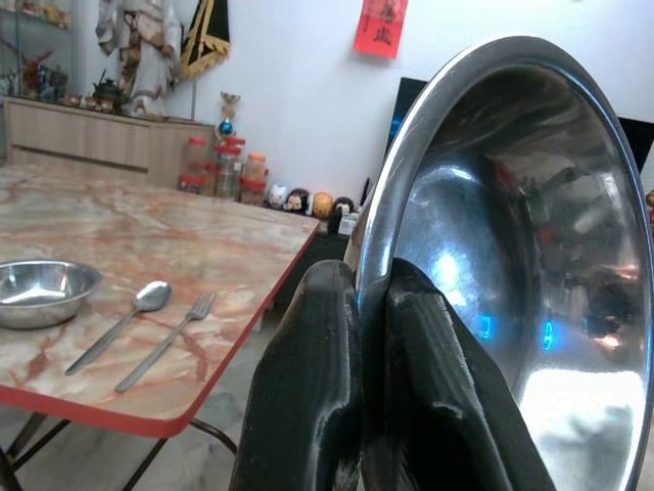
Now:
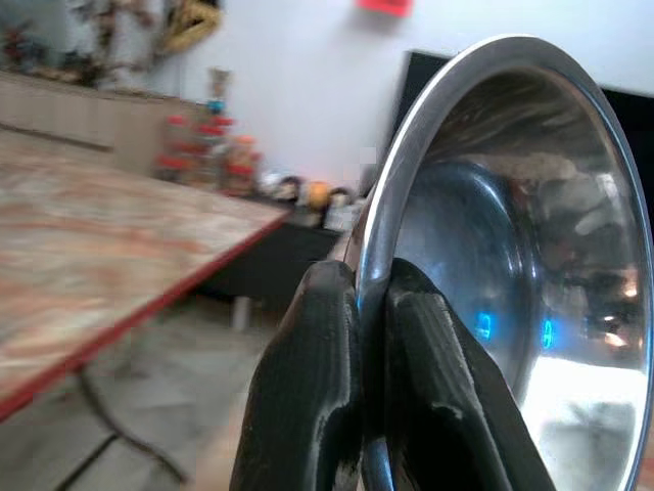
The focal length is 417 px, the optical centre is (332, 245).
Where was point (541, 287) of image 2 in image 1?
moved
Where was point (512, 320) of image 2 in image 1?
moved
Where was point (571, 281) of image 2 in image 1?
moved
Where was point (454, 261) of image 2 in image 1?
moved
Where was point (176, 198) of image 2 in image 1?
[235, 215]
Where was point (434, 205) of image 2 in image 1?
moved
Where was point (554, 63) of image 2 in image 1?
on the gripper
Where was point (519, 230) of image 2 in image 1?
moved
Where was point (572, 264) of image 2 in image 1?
moved
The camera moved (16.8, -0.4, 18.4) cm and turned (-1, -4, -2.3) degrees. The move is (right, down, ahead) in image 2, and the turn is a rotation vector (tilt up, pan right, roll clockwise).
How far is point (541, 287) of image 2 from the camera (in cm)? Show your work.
Match in image 1: it moved, so can't triangulate
Depth ≈ 19.1 cm
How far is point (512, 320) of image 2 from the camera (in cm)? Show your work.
Match in image 1: it moved, so can't triangulate
Depth ≈ 18.6 cm
